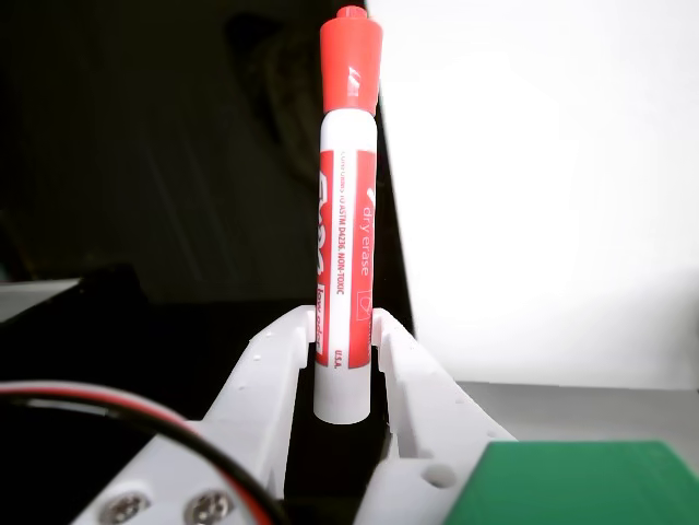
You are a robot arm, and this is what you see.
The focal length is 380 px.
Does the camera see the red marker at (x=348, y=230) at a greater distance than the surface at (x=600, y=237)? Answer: No.
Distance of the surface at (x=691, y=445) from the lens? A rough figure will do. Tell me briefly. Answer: About 278 mm.
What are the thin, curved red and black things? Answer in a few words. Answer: Wires or cables
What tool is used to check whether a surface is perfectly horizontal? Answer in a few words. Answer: A spirit level
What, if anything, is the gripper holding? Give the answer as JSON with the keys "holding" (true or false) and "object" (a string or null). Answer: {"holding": true, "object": "red dry erase marker"}
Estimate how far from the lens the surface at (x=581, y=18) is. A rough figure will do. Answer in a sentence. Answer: The camera is 197 mm from the surface at (x=581, y=18).
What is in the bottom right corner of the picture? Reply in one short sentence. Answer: It is a flat-sided green object, only partly in view.
